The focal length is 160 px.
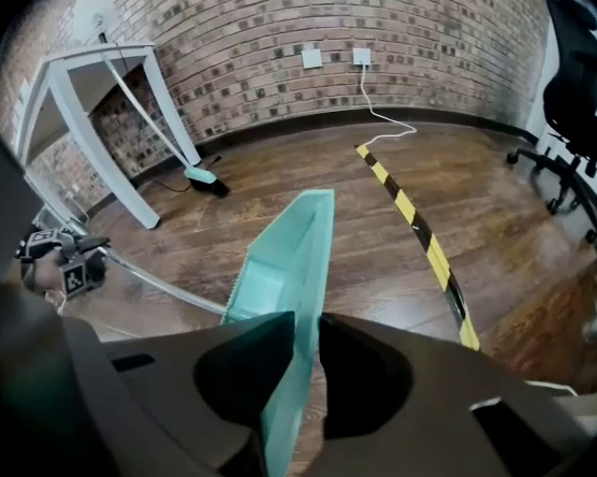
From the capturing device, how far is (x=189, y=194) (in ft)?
2.083

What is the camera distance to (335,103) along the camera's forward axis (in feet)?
2.245

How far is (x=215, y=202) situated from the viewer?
55.0cm

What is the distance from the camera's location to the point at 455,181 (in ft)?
1.263

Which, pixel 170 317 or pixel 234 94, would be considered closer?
pixel 170 317

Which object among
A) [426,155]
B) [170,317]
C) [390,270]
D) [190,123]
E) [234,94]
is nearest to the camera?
[390,270]

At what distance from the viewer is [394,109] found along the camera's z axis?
0.673 m

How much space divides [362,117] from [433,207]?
0.705 meters

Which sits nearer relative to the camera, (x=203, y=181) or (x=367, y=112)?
(x=203, y=181)

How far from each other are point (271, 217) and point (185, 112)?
854 mm

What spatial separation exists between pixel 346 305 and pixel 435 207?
0.354 meters

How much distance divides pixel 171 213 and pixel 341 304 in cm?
71.8

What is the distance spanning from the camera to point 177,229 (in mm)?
512

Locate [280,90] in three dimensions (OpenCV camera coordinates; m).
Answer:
(-0.100, -0.729, 0.630)

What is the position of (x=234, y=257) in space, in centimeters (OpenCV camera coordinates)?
(-15.9, 4.7, 39.1)

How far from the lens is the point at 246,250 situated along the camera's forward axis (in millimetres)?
395

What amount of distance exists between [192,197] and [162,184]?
447mm

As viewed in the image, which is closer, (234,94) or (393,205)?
(393,205)

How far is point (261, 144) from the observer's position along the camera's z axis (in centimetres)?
79.8

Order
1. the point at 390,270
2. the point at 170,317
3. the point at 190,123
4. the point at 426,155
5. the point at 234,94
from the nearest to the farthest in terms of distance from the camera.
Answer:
the point at 390,270 < the point at 170,317 < the point at 426,155 < the point at 234,94 < the point at 190,123

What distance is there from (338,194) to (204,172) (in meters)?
0.465

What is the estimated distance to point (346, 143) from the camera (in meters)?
0.631

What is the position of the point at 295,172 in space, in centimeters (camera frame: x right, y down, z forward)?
(-1.2, -23.8, 55.8)
